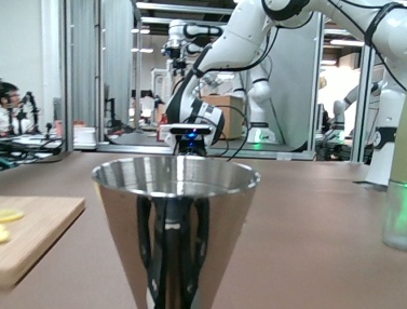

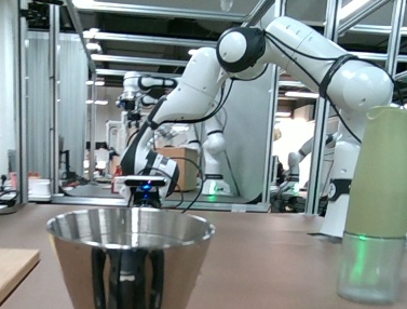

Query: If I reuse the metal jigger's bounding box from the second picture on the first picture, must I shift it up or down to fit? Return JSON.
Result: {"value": "up"}
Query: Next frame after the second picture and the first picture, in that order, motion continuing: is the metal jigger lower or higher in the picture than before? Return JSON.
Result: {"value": "higher"}
